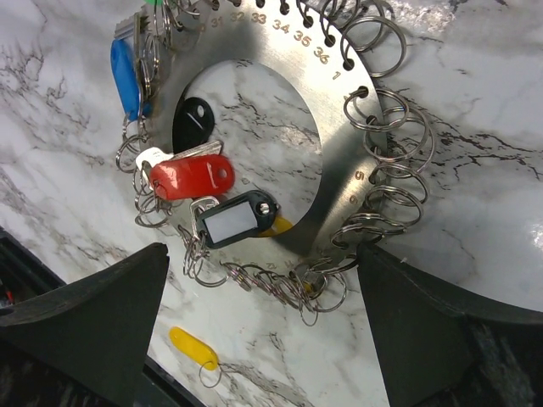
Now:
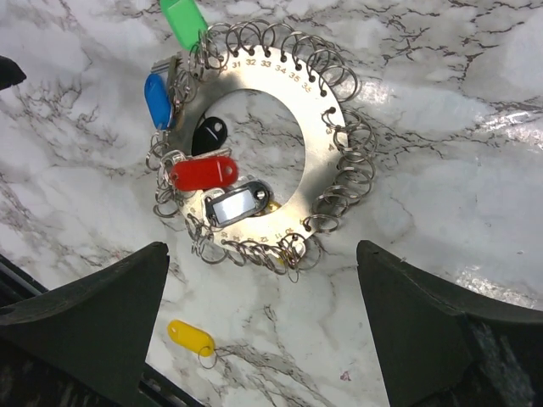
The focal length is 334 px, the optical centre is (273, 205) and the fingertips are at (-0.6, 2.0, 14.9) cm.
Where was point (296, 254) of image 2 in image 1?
[312, 288]
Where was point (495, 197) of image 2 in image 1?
out of view
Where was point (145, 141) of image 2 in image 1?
[119, 126]
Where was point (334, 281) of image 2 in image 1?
[355, 322]
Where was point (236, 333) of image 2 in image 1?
[240, 353]
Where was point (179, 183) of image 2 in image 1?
[162, 190]
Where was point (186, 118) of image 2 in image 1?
[161, 101]
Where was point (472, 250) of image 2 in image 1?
out of view
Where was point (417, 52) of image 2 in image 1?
out of view
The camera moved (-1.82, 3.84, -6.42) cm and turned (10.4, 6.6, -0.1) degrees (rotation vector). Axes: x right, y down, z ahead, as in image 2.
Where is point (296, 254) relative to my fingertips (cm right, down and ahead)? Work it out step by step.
Same point in image 1: (312, 288)
Lens distortion: small
Without the rotation = (312, 288) rotated by (-10.4, -6.6, 0.1) degrees = (274, 355)
Shift in y = 355 − 254 = 101 px
Pixels from centre = 355 − 205 = 150 px
Depth = (focal length × move down − pixels from centre × move ahead) ÷ shift = (334 × 3.84 − 150 × (-6.42)) ÷ 101 = (1282.56 − (-963)) ÷ 101 = 2245.56 ÷ 101 = 22.2 cm
Right of the camera = (x − centre x) × depth ÷ focal length = (296 − 273) × 22.2 ÷ 334 = 1.5 cm
Down from the camera = (y − centre y) × depth ÷ focal length = (254 − 205) × 22.2 ÷ 334 = 3.3 cm
From the fingertips = (right, down, depth) − fingertips = (1.5, 3.3, 22.2) − (-0.6, 2.0, 14.9) = (2.1, 1.3, 7.3) cm
Would the fingertips close on that exact spot? no
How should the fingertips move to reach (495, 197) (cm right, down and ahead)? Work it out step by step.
Same point in image 1: out of view, so can't triangulate
Depth ≈ 17.6 cm
Right of the camera ≈ 11.9 cm
Down from the camera ≈ -0.4 cm
From the fingertips = (right, down, depth) − fingertips = (11.9, -0.4, 17.6) − (-0.6, 2.0, 14.9) = (12.5, -2.4, 2.7) cm
Would the fingertips close on that exact spot? no
